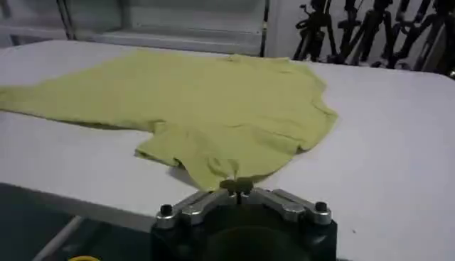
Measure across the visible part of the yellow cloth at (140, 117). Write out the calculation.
Real size: about 47.3 cm
Edges: (10, 110), (330, 128)
Size in the image = sqrt((330 - 10)^2 + (128 - 110)^2) = 321 px
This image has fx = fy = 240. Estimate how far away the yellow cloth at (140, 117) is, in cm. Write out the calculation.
Depth = focal length * real size / size in the image = 240 * 47.3 / 321 = 35.4 cm
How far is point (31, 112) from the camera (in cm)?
34.5
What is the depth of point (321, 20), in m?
1.031
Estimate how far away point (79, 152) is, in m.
0.272
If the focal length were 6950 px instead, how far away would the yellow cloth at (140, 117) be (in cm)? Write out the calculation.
Depth = focal length * real size / size in the image = 6950 * 47.3 / 321 = 1024.1 cm
